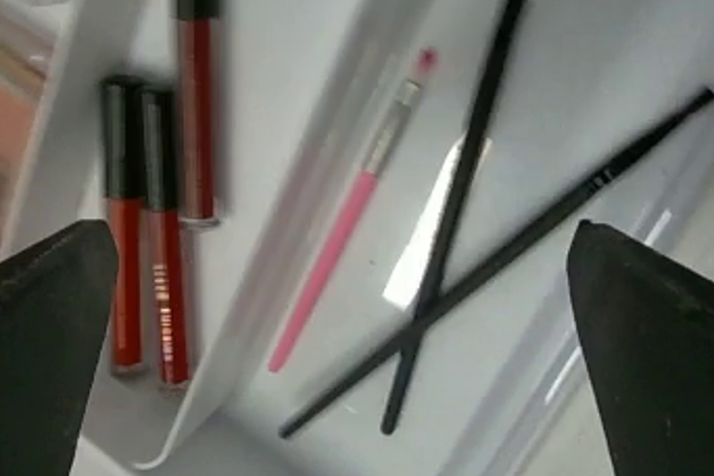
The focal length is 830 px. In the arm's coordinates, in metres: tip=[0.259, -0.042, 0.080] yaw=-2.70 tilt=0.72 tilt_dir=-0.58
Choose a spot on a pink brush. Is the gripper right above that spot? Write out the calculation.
Pink brush: at (383, 145)
Going straight down, the gripper lands at: (466, 133)
Gap right in the image ≈ -0.024 m
Gap up in the image ≈ -0.006 m
Image right, in the arm's axes = (cos(yaw), sin(yaw)) = (cos(-2.70), sin(-2.70)) = (-0.904, -0.427)
Image up, in the arm's axes = (-sin(yaw), cos(yaw)) = (0.427, -0.904)
Move = gap right × image right + gap up × image up = -0.024 × (-0.904, -0.427) + (-0.006) × (0.427, -0.904) = (0.019, 0.016) m
New position = tip + move = (0.259, -0.042) + (0.019, 0.016) = (0.278, -0.026) m
Length of the move = √(0.019² + 0.016²) = 0.025 m
Lined up (within 0.02 m)? 0.025 ≥ 0.02, so no
